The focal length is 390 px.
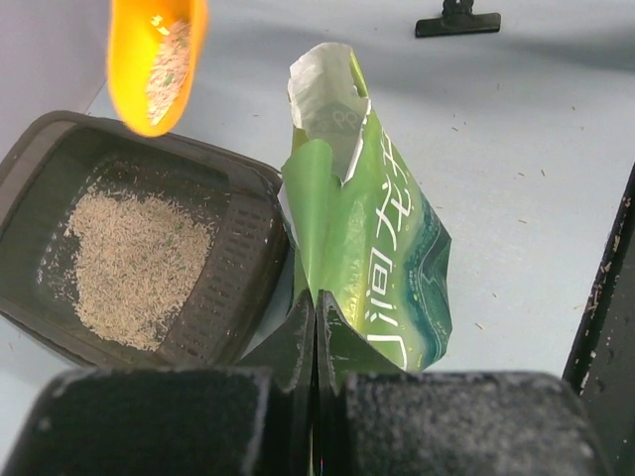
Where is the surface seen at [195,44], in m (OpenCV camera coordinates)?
(-0.082, -0.131, 0.250)

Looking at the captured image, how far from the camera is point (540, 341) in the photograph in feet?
1.20

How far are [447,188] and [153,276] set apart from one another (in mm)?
357

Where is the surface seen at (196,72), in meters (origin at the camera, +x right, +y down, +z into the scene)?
(-0.181, -0.249, 0.556)

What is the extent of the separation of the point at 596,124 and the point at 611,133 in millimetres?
17

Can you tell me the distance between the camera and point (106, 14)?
579mm

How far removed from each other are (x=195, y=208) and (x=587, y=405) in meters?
0.46

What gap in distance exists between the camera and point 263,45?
544mm

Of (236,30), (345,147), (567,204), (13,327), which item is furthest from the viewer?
(236,30)

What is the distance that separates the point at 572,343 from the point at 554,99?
0.870ft

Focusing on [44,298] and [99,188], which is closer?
[44,298]

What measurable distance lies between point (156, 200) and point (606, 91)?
1.783 ft

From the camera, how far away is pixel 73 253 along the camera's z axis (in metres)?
0.50

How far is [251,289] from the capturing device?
36.2cm

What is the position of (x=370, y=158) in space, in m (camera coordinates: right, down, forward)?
(0.028, -0.050, 0.224)

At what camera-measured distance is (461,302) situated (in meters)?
0.39

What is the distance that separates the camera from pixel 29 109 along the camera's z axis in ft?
1.75

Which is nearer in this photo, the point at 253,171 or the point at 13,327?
the point at 253,171

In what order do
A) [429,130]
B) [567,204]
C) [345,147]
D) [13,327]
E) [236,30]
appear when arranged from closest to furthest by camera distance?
[345,147], [567,204], [429,130], [13,327], [236,30]

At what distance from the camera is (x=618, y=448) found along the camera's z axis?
1.071 feet

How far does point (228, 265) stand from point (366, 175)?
20.1 centimetres

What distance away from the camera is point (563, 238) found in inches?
15.23
